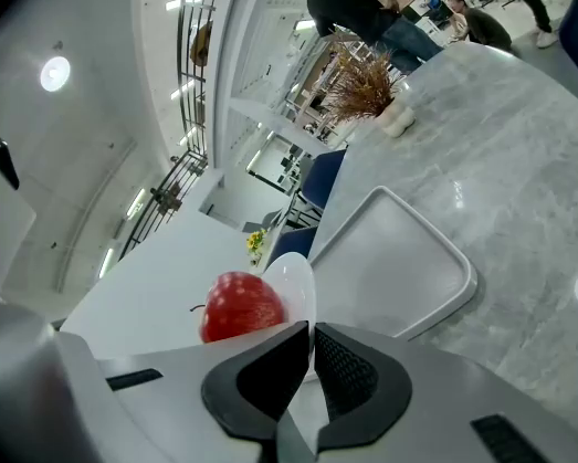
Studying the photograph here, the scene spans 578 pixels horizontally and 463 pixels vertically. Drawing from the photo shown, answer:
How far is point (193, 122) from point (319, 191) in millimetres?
4427

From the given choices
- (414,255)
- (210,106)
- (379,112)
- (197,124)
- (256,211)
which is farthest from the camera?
(256,211)

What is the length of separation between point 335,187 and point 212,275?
2.636 metres

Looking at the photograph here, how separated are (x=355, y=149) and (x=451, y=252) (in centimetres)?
59.1

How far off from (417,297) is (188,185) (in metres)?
5.337

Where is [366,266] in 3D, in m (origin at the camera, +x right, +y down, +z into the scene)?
(0.130, 0.059, 0.259)

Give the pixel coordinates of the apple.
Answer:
[241,305]

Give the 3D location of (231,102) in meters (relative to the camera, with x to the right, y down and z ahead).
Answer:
(-1.032, -2.213, 2.486)

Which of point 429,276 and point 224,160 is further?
point 224,160

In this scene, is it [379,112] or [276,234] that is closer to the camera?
[379,112]

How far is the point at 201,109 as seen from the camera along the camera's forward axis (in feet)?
10.307

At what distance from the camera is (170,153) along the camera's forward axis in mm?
5232

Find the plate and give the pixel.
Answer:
(294,283)

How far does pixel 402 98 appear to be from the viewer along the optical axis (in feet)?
0.970

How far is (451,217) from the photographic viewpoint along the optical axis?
0.523 ft

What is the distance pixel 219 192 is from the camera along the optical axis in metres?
5.075

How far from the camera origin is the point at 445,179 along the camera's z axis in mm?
186

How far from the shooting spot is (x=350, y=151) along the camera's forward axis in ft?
2.084

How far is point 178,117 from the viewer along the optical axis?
446.4cm
